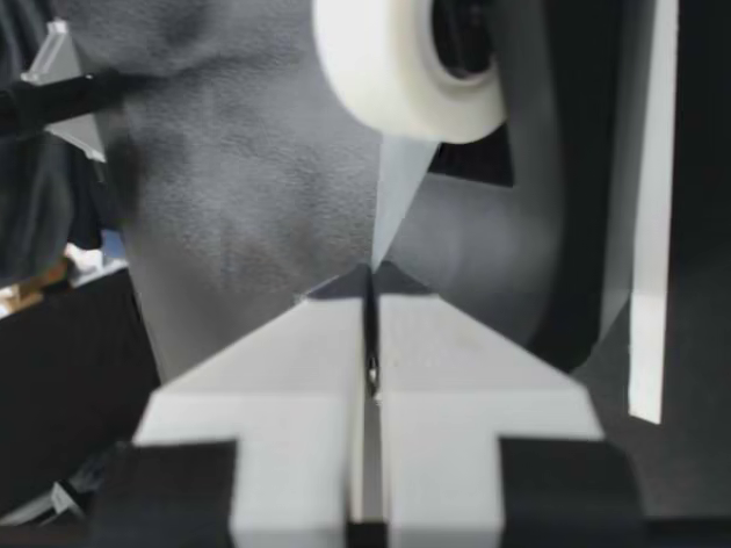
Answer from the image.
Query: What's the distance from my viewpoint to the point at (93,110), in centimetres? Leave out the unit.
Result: 37.2
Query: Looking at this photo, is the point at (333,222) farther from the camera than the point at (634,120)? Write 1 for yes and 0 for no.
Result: 1
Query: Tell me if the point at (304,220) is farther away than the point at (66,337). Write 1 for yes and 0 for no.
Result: 0
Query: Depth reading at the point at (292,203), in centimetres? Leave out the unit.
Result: 28.5
